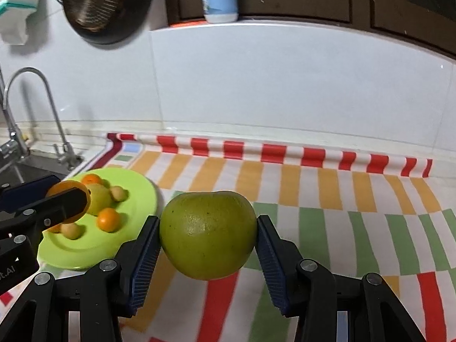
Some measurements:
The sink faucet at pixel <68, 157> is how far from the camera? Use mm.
480
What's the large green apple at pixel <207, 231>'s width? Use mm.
45
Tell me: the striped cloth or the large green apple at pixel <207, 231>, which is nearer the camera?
large green apple
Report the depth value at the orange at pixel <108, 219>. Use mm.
292
